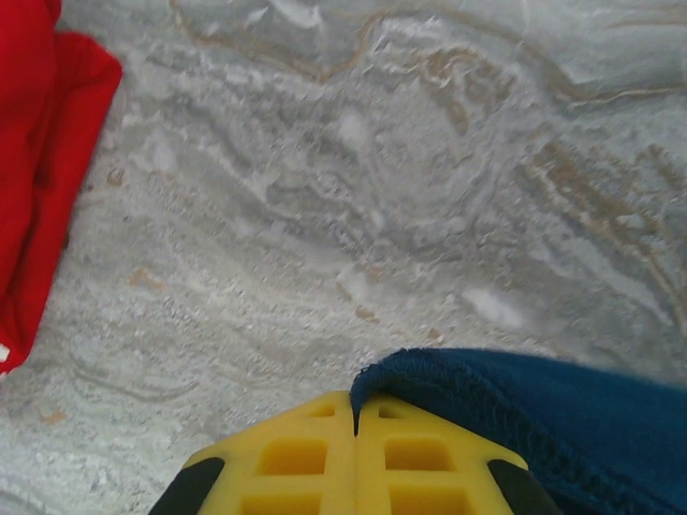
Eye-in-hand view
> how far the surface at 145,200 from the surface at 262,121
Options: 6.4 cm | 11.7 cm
6.4 cm
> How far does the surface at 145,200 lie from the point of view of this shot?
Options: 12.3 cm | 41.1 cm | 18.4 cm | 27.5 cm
18.4 cm
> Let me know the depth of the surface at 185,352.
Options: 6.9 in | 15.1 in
6.9 in
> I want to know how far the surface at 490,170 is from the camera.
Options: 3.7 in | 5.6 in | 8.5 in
8.5 in
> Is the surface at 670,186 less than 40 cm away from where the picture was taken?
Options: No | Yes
Yes
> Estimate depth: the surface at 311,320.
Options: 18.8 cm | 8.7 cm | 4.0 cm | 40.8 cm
18.8 cm
